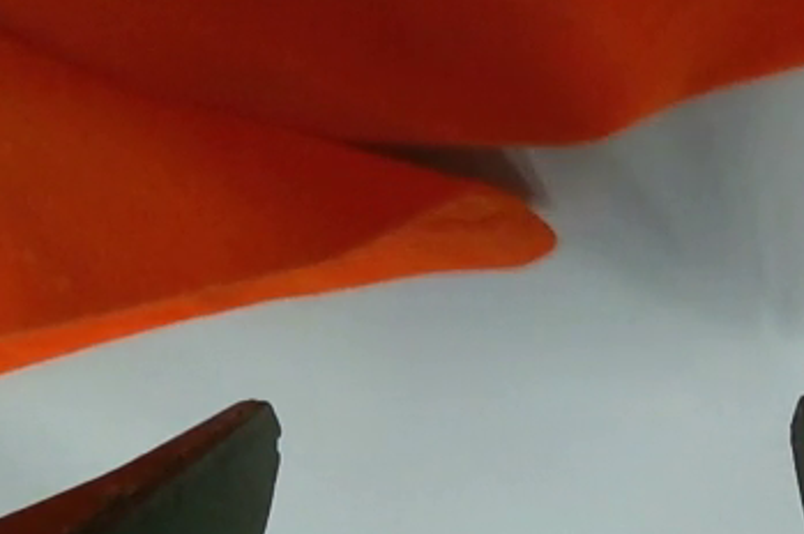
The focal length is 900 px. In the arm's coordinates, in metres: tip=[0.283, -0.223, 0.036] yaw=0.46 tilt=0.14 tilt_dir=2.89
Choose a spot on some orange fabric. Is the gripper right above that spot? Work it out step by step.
Orange fabric: pixel (261, 8)
Spot straight below the gripper: (537, 314)
Offset right in the image ≈ -0.038 m
Offset up in the image ≈ 0.061 m
Image right, in the arm's axes = (cos(yaw), sin(yaw)) = (cos(0.46), sin(0.46)) = (0.896, 0.444)
Image up, in the arm's axes = (-sin(yaw), cos(yaw)) = (-0.444, 0.896)
Move = offset right × image right + offset up × image up = -0.038 × (0.896, 0.444) + 0.061 × (-0.444, 0.896) = (-0.061, 0.038) m
Goal = tip + move = (0.283, -0.223) + (-0.061, 0.038) = (0.222, -0.185) m
Length of the move = √((-0.061)² + 0.038²) = 0.072 m
Lined up (within 0.02 m)? 0.072 ≥ 0.02, so no
